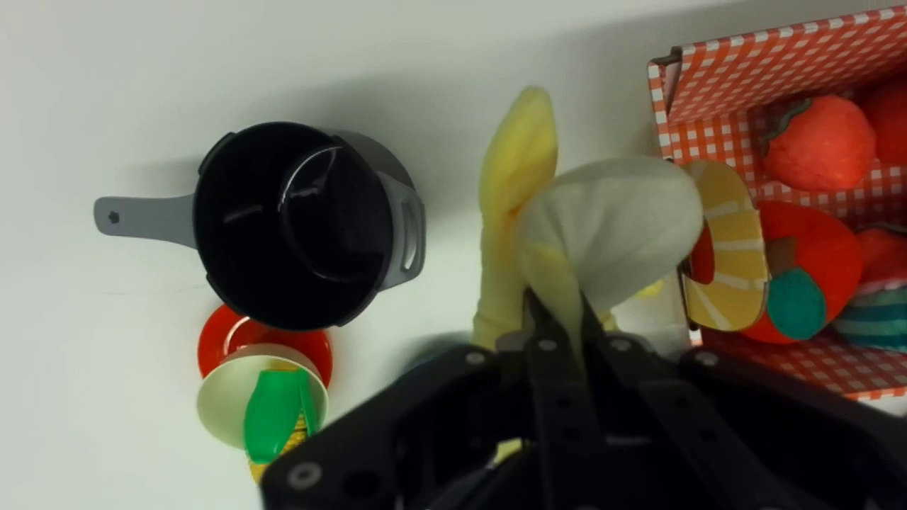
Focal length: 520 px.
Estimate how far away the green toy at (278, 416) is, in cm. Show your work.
Physical span ≈ 4.5 cm
Edges: (244, 418), (317, 415)
Apparent span = √((317 − 244)² + (418 − 415)²) = 73 px
Distance from the camera = focal length × physical span / apparent span = 520 × 4.5 / 73 = 32.1 cm
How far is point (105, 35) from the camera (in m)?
0.36
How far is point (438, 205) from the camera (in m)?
0.36
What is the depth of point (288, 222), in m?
0.36
